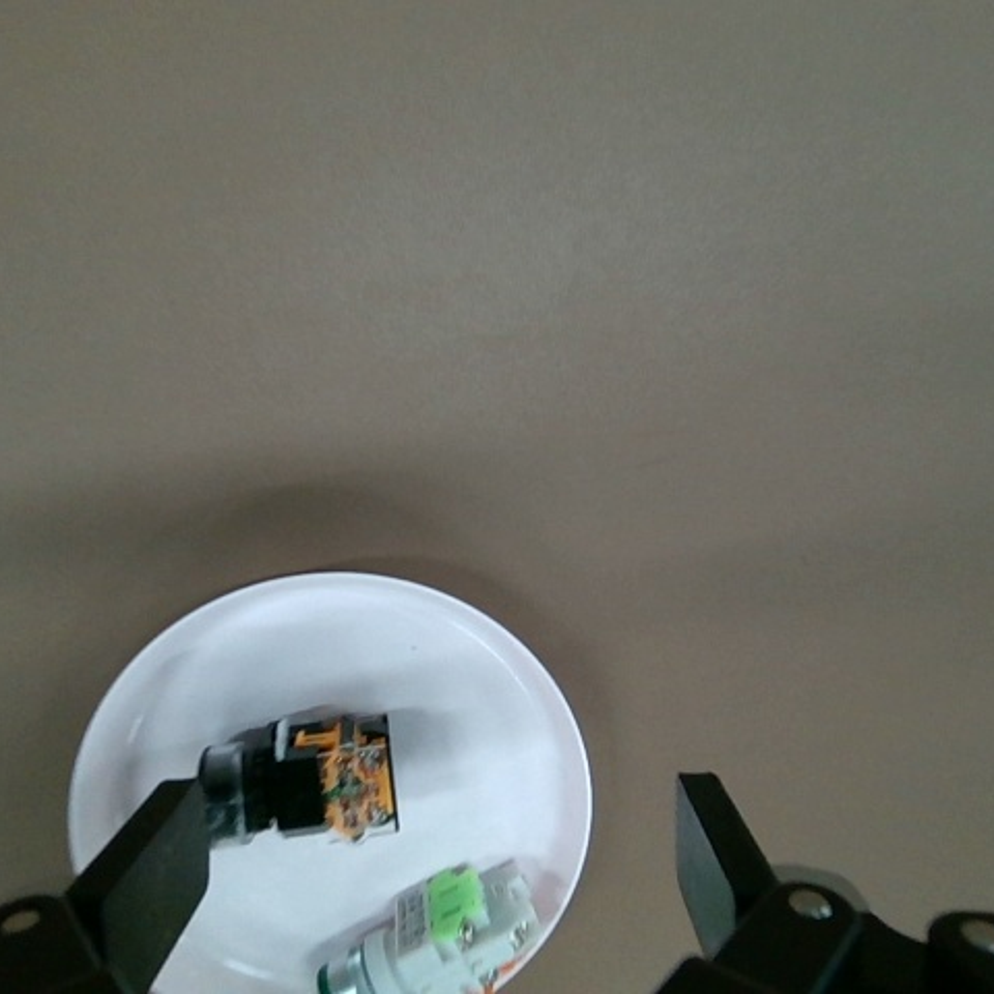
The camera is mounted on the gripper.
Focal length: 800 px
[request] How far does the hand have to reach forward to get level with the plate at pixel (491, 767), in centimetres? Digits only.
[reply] 13.9
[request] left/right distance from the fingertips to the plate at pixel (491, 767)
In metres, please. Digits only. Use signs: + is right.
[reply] 0.012
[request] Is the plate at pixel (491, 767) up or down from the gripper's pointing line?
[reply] down
